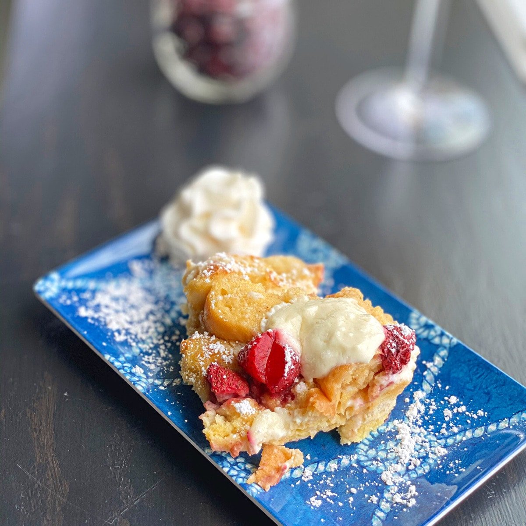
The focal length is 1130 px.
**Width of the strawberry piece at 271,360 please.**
Maybe 0.9 inches.

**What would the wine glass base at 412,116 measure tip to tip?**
Roughly 3.6 inches at its longest.

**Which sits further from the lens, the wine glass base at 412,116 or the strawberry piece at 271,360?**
That would be the wine glass base.

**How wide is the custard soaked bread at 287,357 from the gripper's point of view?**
It measures about 3.3 inches.

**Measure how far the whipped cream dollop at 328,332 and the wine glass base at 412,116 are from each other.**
Roughly 10.8 inches in a straight line.

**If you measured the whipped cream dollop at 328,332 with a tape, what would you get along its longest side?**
About 1.7 inches.

